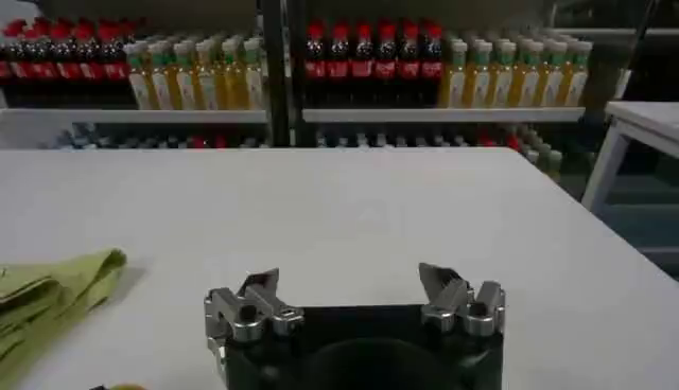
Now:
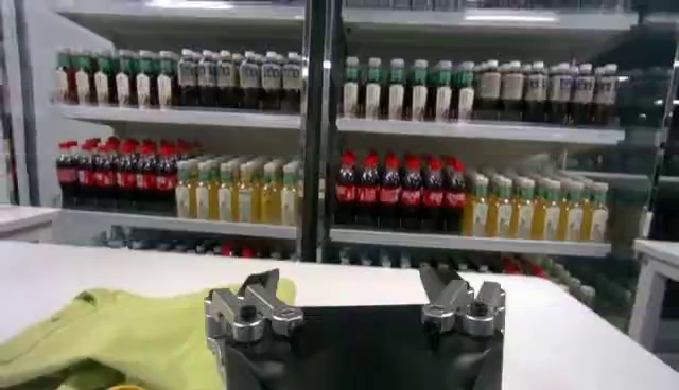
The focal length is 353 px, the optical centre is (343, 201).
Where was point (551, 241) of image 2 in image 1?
[527, 108]
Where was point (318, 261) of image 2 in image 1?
[292, 145]
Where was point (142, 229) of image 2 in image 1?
[105, 124]
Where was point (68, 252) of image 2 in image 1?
[22, 157]
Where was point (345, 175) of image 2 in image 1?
[312, 49]
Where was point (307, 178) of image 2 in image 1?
[270, 56]
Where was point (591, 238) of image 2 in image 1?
[566, 103]
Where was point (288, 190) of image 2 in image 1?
[252, 70]
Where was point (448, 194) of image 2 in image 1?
[424, 64]
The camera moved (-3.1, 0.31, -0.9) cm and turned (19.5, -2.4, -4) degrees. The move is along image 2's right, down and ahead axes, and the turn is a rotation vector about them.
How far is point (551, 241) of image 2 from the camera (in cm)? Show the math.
Match in image 1: (527, 108)
Lens distortion: small
Without the rotation = (527, 108) rotated by (-19.5, 2.4, 4) degrees = (543, 243)
Disparity in x = 543 − 551 = -8 px, too small to triangulate
Depth by eye ≈ 110.8 cm
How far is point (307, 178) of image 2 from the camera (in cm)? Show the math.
Match in image 1: (270, 56)
Lens distortion: small
Without the rotation = (270, 56) rotated by (-19.5, 2.4, 4) degrees = (296, 180)
Disparity in x = 296 − 307 = -11 px
Pixels from centre = 296 − 343 = -47 px
Depth = (focal length × move right − pixels from centre × move ahead) / disparity = (353 × (-3.1) − (-47) × (-0.9)) / (-11) = (-1094.3 − 42.3) / (-11) = -1136.6 / (-11) = 103.3 cm
